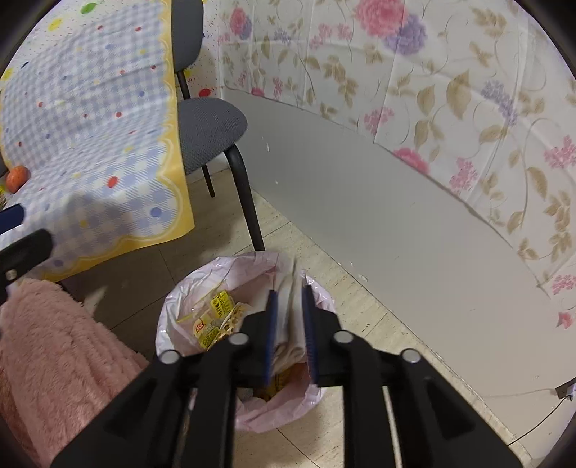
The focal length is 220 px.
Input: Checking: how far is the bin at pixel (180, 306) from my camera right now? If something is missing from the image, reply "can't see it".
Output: about 0.310 m
